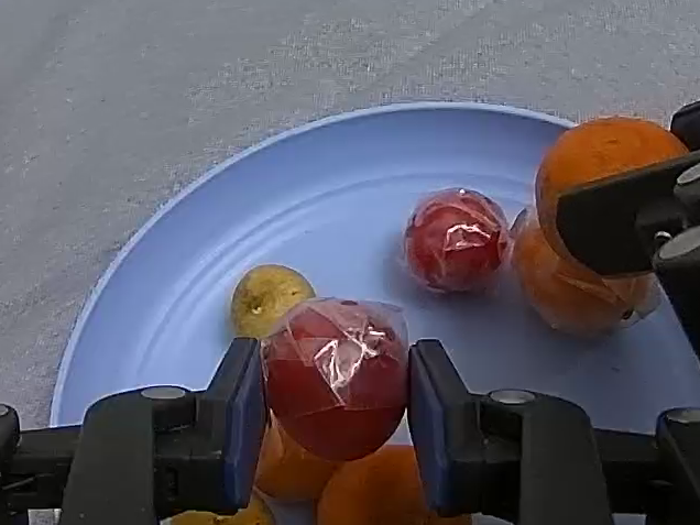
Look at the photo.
The distance between the lens and the small red fruit at (454, 241) is 19 cm.
The straight-line distance between the small red fruit at (454, 241) and the light blue plate at (319, 196) is 5 cm.
As far as I can tell, the light blue plate at (319, 196) is 22 cm from the camera.
